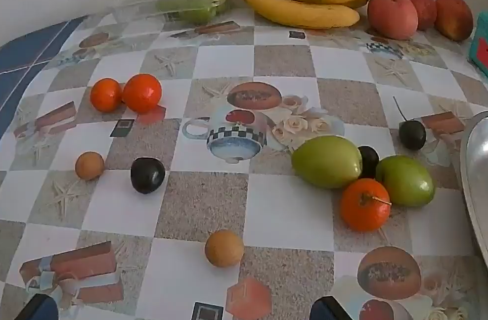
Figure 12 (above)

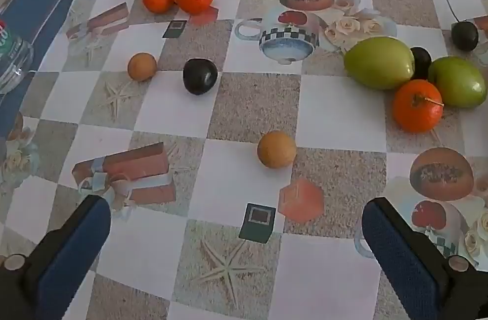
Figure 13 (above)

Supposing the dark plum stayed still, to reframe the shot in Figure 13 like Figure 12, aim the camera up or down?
up

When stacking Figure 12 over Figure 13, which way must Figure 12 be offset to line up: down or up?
up

